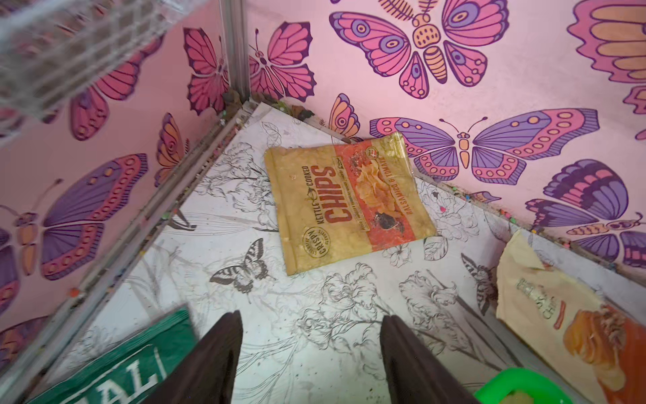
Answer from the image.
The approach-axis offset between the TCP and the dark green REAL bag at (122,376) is 81 mm.
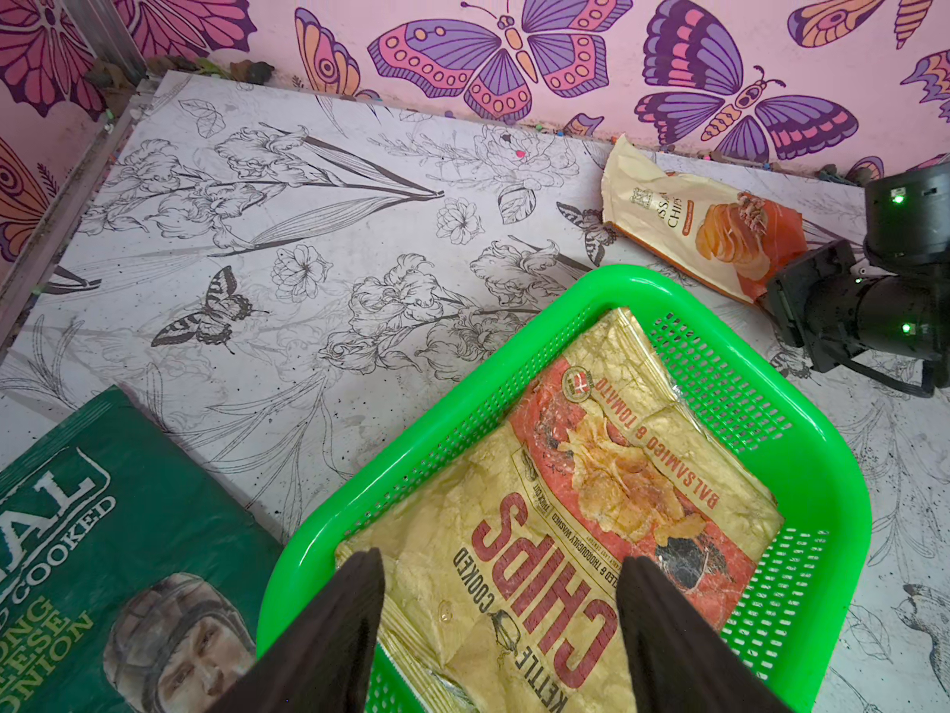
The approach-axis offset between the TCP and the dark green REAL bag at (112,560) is 114 mm.
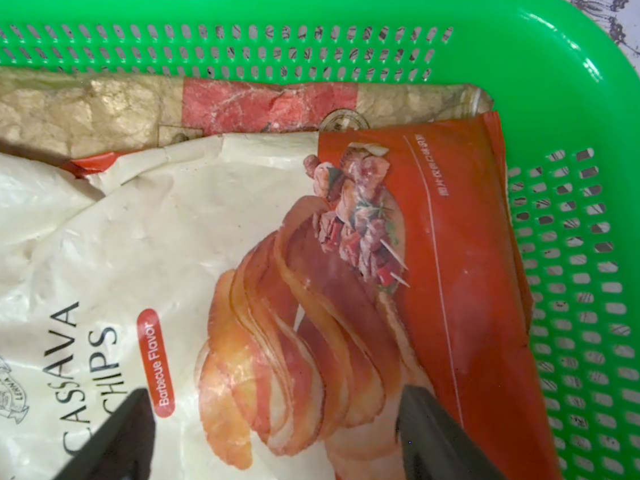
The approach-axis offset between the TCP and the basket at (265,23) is 113 mm.
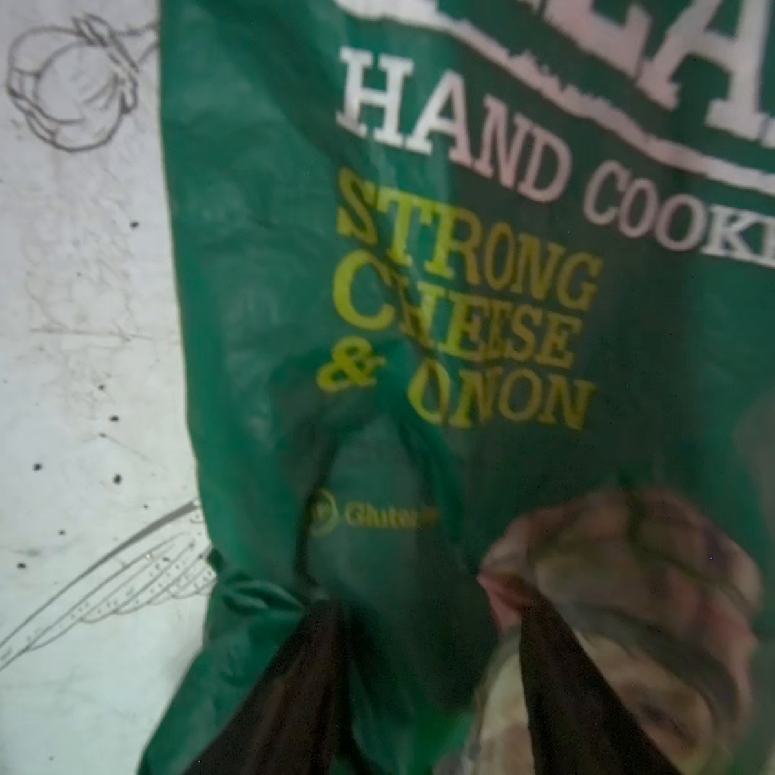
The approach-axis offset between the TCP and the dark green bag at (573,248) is 32 mm.
